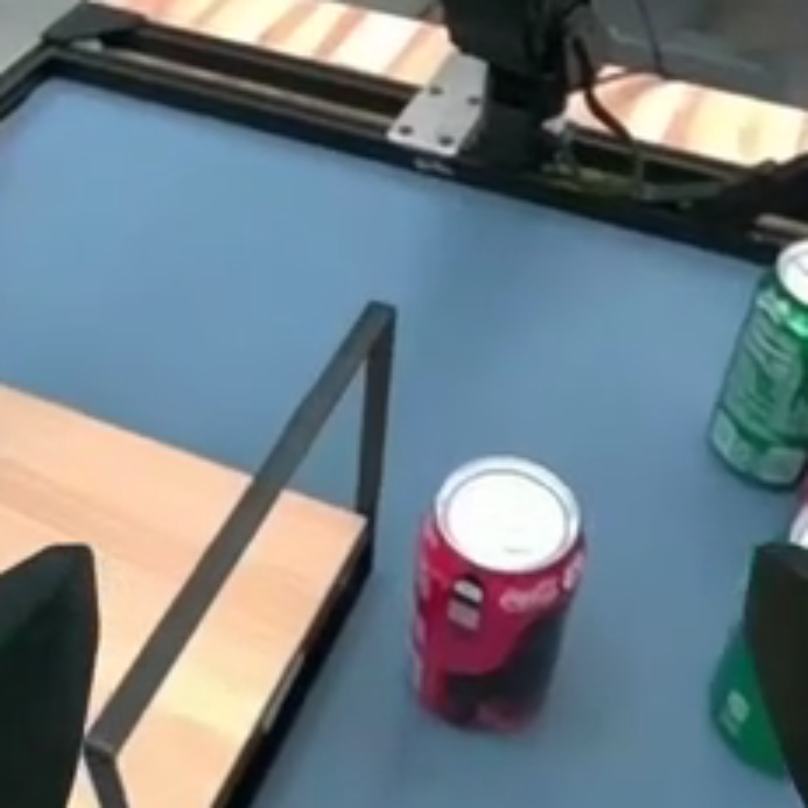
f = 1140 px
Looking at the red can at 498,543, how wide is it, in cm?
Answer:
5.9 cm.
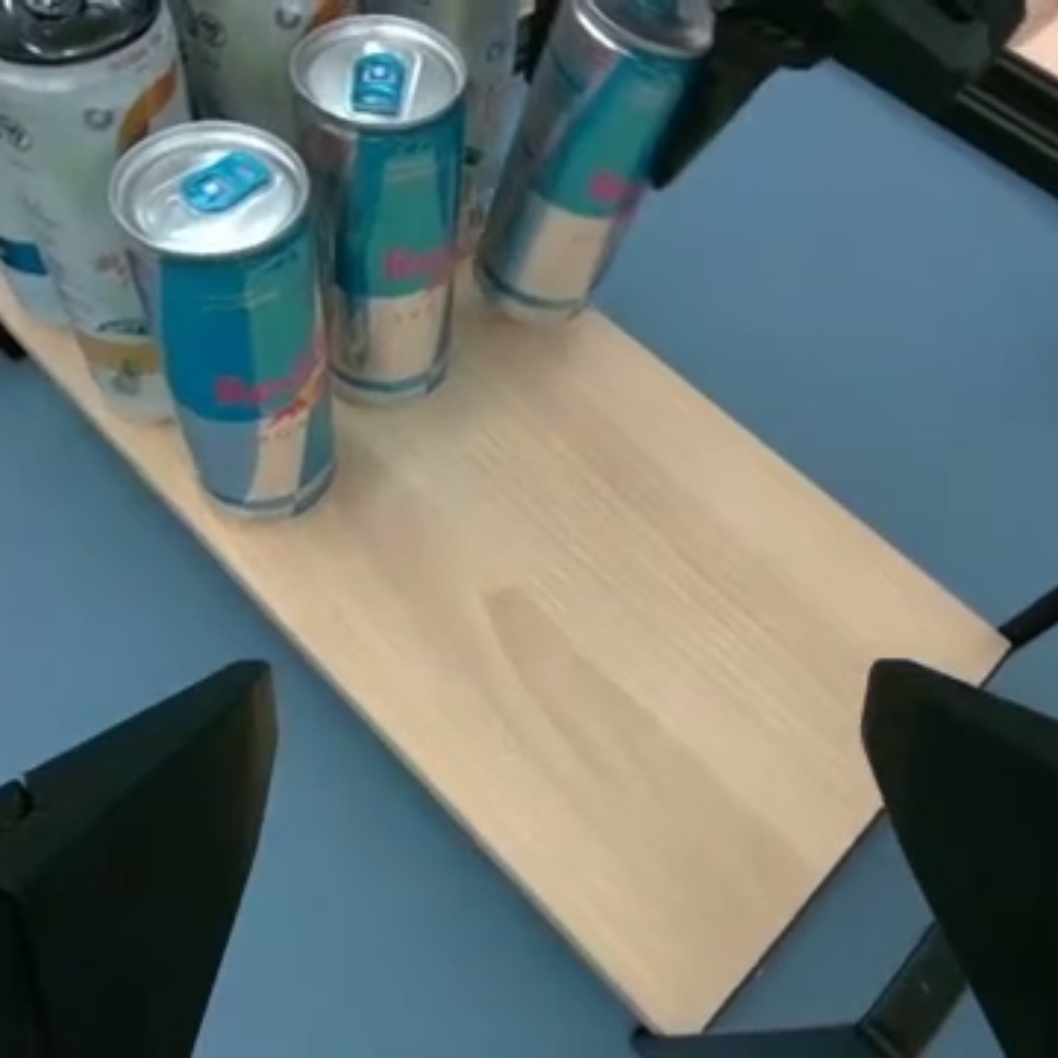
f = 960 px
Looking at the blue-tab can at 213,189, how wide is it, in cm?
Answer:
4.7 cm.
